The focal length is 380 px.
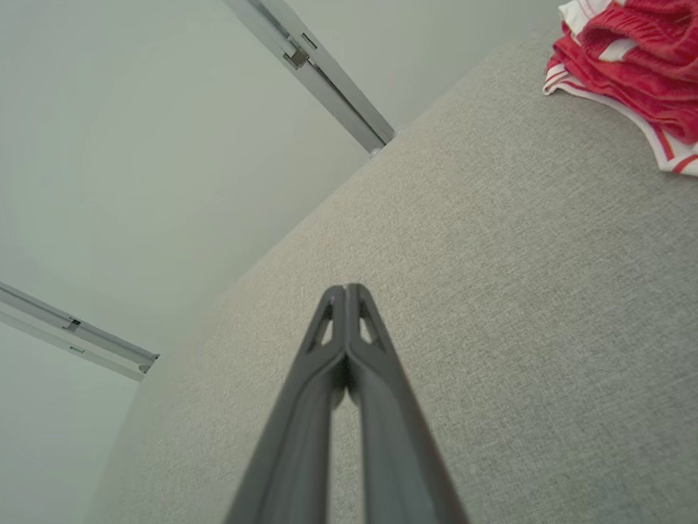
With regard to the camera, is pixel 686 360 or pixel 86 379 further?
pixel 86 379

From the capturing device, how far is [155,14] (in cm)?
65.5

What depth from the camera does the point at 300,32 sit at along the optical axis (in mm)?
692

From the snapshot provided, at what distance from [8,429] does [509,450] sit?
1.267 metres

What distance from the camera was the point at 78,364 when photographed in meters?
1.017

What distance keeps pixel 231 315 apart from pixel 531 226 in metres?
0.396

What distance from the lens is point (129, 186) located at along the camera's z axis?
860 mm

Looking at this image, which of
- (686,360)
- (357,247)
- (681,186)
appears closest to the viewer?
(686,360)

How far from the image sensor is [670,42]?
0.183m

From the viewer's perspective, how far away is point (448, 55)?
729mm

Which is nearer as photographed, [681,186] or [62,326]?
[681,186]

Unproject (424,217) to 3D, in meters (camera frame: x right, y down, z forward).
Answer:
(0.062, -0.037, 0.317)

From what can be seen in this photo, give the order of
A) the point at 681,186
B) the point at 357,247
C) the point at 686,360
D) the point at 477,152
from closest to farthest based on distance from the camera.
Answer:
the point at 686,360, the point at 681,186, the point at 477,152, the point at 357,247

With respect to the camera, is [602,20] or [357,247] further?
[357,247]

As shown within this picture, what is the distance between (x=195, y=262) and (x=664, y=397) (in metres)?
1.020

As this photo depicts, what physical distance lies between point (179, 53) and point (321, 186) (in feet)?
1.284

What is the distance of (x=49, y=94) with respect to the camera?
72.1cm

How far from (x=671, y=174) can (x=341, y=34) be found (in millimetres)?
654

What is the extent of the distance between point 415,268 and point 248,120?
0.641 m

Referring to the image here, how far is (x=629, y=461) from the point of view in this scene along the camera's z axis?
0.155 metres

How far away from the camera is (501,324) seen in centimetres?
21.8

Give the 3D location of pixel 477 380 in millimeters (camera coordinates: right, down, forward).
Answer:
(71, 67, 211)

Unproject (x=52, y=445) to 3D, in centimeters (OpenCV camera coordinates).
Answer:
(-80.2, 49.6, 94.6)
